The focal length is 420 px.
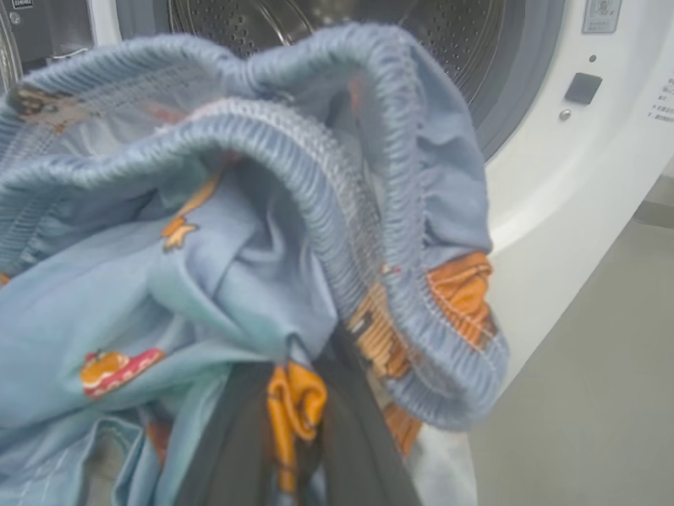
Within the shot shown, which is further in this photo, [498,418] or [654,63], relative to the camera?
[498,418]

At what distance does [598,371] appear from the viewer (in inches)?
28.80

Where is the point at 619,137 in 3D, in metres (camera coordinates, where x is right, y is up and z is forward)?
(0.220, 0.090, 0.334)

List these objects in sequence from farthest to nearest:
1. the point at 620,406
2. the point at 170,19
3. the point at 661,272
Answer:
the point at 661,272 → the point at 620,406 → the point at 170,19

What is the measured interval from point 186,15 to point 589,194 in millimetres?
358

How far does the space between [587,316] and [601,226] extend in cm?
54.4

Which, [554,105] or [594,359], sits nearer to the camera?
[554,105]

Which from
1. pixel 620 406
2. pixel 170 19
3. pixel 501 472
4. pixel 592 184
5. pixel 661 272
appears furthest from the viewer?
pixel 661 272

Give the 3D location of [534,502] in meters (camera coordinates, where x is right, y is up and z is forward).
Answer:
(0.238, -0.303, 0.531)

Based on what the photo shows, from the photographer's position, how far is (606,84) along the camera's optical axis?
32.1 centimetres

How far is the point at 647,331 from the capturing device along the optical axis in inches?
33.40

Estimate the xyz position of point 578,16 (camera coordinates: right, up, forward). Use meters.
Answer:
(0.170, 0.166, 0.294)

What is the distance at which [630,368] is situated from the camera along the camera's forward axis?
752 mm

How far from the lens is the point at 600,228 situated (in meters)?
0.386

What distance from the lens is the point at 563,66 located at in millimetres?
316

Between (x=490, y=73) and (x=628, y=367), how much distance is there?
2.181 ft

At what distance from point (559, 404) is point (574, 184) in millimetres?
432

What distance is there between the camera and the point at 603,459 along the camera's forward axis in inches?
23.47

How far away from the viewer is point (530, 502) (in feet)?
1.739

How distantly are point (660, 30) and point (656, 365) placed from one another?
685mm

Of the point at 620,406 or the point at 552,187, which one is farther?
the point at 620,406

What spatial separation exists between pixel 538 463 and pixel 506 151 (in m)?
0.438

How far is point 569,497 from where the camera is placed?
54.5 centimetres
